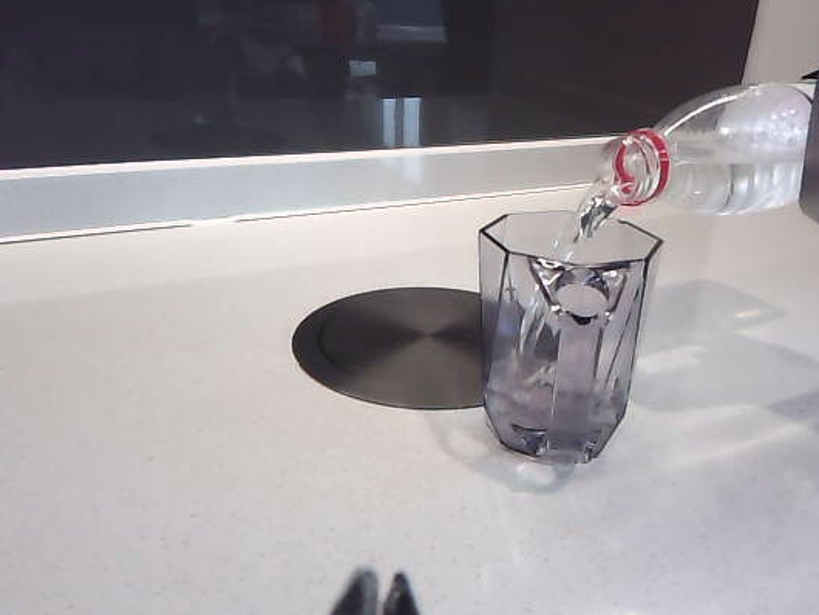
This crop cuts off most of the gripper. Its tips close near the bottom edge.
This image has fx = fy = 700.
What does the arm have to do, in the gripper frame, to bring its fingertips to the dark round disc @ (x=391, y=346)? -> 0.030 metres left; 0.148 metres down; 0.307 metres forward
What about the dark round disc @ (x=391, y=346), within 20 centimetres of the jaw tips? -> No
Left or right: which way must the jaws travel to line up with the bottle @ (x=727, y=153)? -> Right
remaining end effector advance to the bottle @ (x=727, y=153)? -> 0.242 metres
